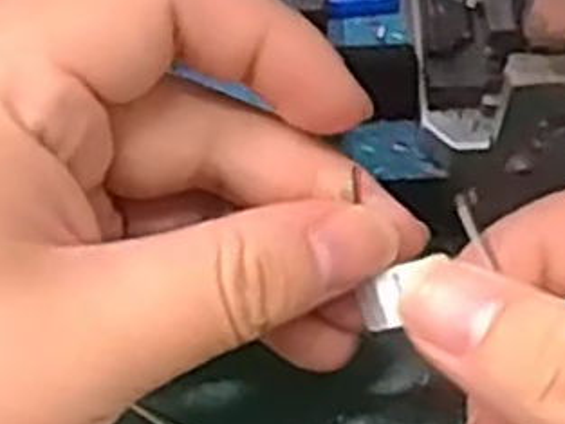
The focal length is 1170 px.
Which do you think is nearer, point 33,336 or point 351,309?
point 33,336

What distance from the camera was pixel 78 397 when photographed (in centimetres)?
19.3

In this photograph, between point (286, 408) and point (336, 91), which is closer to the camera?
point (336, 91)

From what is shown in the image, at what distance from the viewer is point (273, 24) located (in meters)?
0.208

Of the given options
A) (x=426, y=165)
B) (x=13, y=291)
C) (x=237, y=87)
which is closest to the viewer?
(x=13, y=291)

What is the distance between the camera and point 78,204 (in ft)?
0.656

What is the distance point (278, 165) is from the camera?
0.725 feet

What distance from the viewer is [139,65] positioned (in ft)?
0.657

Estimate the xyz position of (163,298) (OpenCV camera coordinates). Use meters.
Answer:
(-0.020, 0.015, 0.199)

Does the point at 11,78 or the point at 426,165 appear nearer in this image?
the point at 11,78

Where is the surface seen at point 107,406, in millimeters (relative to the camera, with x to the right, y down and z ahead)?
(-30, 33, 198)

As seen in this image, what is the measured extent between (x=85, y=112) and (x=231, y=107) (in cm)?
3.3

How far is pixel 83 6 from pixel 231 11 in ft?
0.085

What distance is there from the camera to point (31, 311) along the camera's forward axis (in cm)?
18.8

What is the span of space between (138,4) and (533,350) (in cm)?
8.8

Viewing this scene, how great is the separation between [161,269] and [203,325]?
0.040ft

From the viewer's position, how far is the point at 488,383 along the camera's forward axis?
0.641ft

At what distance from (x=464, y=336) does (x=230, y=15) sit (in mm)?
69

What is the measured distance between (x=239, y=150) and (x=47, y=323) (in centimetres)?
5.2

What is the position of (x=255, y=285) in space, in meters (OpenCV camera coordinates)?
(-0.005, 0.013, 0.207)

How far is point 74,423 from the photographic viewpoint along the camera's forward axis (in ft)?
0.638

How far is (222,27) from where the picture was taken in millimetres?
206

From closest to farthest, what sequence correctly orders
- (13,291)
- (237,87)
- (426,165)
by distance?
(13,291)
(237,87)
(426,165)
